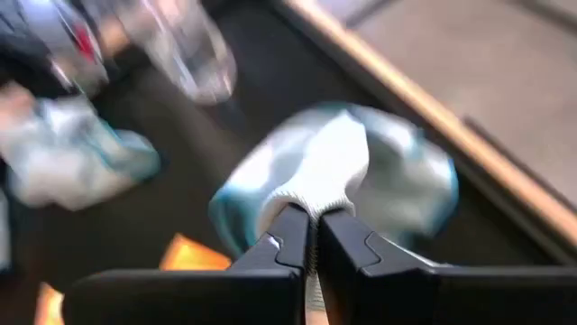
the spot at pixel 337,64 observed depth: 14.4in
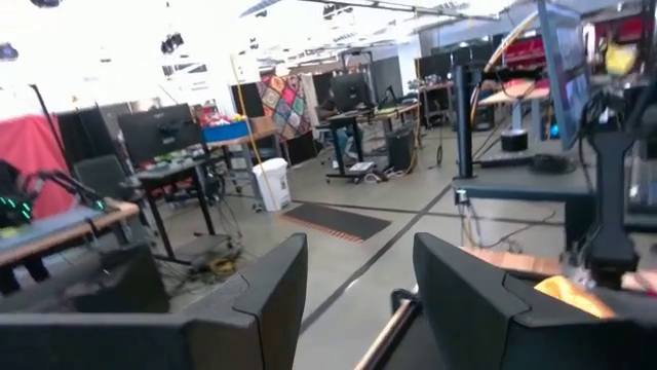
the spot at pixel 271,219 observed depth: 162.2in
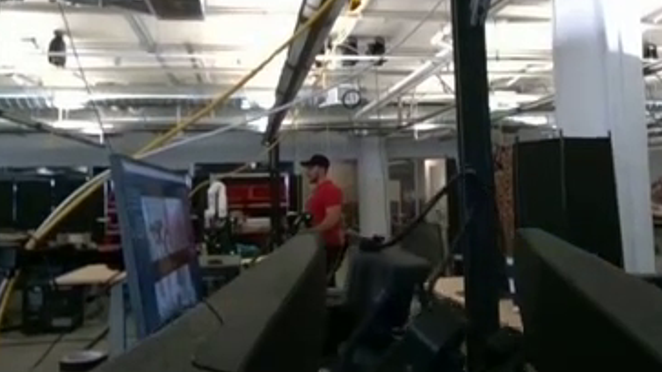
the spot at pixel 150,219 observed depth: 47.0in
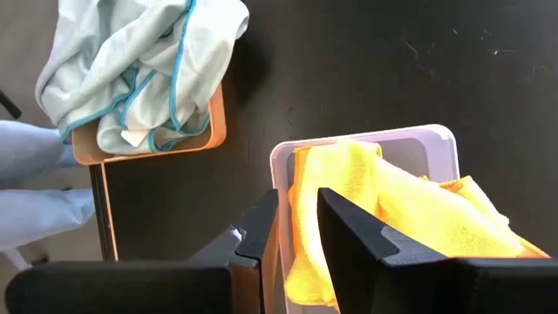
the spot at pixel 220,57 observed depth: 11.2in
